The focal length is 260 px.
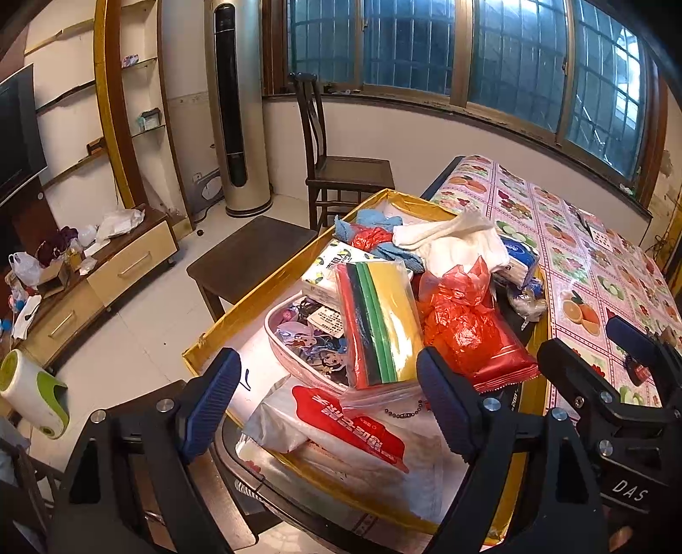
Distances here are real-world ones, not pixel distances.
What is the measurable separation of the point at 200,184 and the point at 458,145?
5.782 feet

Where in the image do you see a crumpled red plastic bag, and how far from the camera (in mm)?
(460,315), 130 mm

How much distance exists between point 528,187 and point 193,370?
0.79 m

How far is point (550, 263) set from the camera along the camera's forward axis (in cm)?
29.4

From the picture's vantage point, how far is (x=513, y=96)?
36.30 inches

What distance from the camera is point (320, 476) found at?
116mm

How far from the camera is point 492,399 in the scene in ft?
0.22

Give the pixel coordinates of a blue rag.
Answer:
(367, 222)

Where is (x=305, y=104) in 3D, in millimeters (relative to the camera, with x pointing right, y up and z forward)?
(-93, 740, 916)

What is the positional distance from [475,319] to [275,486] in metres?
0.16

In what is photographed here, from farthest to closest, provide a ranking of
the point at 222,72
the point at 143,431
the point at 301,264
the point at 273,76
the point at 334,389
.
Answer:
the point at 273,76, the point at 222,72, the point at 301,264, the point at 334,389, the point at 143,431

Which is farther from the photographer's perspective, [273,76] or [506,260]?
[273,76]

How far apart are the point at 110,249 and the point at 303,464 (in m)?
1.43

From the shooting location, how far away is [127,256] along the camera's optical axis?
1.05m

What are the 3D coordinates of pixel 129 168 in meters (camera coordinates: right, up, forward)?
(-1.155, 0.646, 1.085)

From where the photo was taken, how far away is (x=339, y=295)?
155 mm

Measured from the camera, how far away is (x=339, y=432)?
0.11 meters

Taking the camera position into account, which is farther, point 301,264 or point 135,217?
point 135,217

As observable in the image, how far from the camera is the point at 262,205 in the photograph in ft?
6.08
